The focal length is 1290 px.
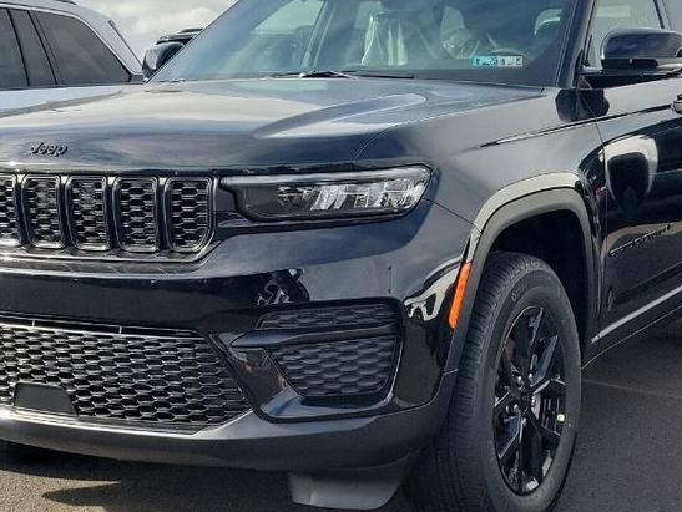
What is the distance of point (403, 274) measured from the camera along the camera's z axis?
10.5 feet

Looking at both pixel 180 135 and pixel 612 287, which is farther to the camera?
pixel 612 287

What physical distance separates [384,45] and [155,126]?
4.79ft

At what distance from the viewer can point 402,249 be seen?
3.21 meters

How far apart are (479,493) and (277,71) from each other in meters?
1.91

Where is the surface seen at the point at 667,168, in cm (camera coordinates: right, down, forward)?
(124, -33, 490)

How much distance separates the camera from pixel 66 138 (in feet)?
11.3

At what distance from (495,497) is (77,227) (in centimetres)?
136

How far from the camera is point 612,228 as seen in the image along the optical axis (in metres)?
4.36

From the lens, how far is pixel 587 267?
417cm

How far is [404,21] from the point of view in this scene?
15.6ft

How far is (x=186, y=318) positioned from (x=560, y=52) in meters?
1.86

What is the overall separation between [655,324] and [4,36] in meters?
3.95

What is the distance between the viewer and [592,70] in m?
4.41

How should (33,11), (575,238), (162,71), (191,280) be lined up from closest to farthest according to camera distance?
(191,280) → (575,238) → (162,71) → (33,11)

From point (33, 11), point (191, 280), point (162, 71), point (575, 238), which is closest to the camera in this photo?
point (191, 280)

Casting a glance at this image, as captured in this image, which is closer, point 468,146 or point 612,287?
point 468,146

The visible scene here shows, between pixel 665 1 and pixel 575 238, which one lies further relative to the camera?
pixel 665 1

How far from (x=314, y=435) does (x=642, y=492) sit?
156cm

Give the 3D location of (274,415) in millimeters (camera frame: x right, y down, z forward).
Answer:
(-163, 393, 3213)

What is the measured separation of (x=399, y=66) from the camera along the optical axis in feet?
14.9

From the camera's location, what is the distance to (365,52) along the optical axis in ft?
15.4

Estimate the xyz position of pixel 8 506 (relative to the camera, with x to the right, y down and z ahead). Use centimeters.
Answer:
(-108, 81, 424)
